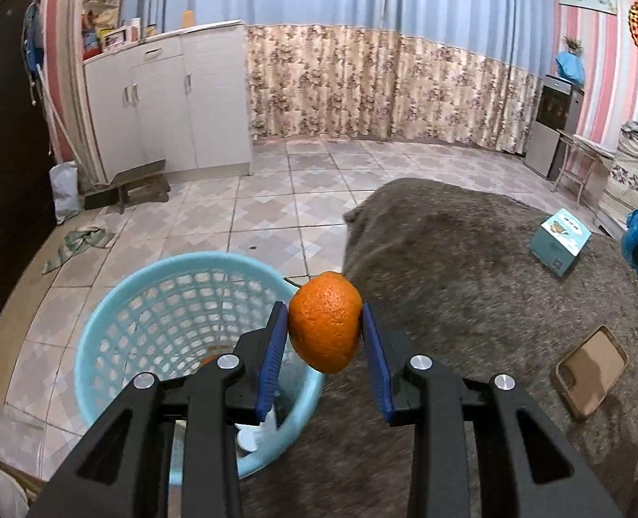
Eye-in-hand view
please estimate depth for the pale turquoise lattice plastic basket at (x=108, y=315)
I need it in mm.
~247 mm
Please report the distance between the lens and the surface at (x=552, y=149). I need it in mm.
~1831 mm
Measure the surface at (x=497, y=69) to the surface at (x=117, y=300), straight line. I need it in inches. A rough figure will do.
~117 in
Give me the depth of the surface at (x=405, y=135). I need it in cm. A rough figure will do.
~222 cm
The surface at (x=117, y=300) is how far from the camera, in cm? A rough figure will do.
~26 cm
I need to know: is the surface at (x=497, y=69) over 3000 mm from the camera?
no
